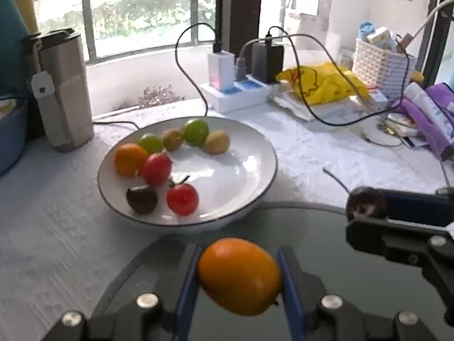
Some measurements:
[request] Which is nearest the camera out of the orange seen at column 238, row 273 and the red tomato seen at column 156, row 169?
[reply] The orange
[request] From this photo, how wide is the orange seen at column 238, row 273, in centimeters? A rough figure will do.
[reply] About 3 centimeters
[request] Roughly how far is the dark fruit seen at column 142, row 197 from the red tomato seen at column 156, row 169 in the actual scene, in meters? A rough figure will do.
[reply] About 0.04 meters
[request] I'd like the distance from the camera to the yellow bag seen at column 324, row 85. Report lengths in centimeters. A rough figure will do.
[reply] About 34 centimeters
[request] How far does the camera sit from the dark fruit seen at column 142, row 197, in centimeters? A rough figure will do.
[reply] About 21 centimeters
